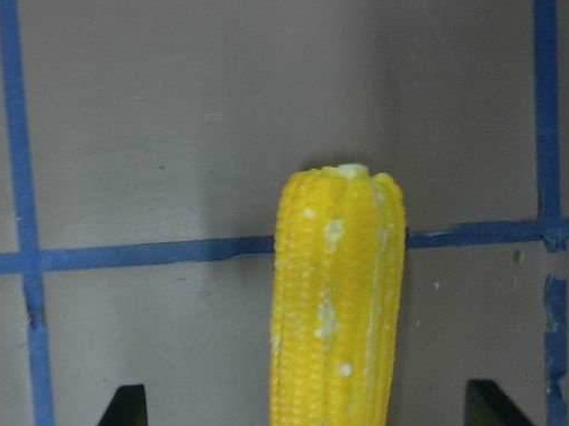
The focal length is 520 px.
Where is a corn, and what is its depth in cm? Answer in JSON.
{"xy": [341, 218], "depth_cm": 18.9}
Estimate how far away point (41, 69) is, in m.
0.235
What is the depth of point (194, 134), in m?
0.235
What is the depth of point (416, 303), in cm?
23.6
